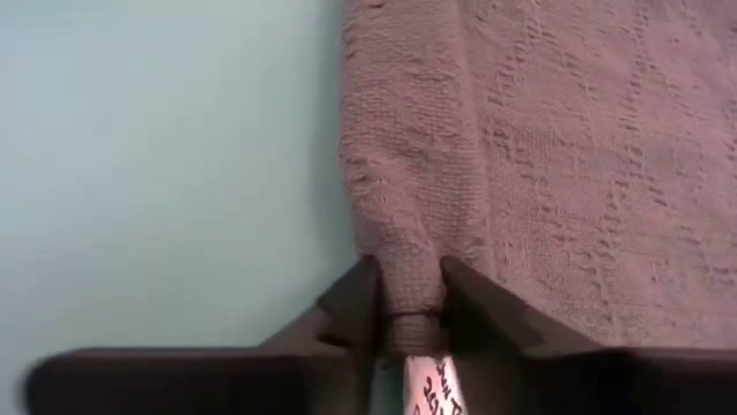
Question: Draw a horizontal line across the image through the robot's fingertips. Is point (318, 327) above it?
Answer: no

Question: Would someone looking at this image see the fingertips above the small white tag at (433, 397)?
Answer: yes

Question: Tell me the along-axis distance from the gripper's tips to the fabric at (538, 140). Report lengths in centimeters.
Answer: 5

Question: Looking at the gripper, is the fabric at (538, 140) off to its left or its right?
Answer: right

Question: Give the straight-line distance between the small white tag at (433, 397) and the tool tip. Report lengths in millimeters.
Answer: 33

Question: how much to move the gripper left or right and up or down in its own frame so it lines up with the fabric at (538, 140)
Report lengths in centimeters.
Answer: 6 right, 3 up

